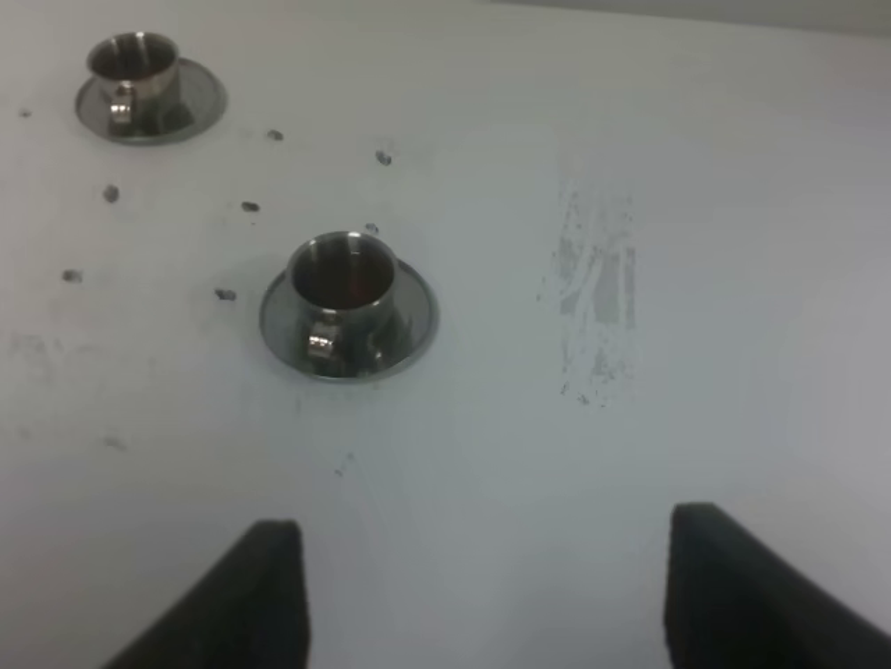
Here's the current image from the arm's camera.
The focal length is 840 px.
I'm wondering whether the cup at (134, 66) is less wide than 2.7 centimeters. Return a boolean.
False
Who is nearer to the camera, the cup at (134, 66) or the round saucer at (407, 335)?
The round saucer.
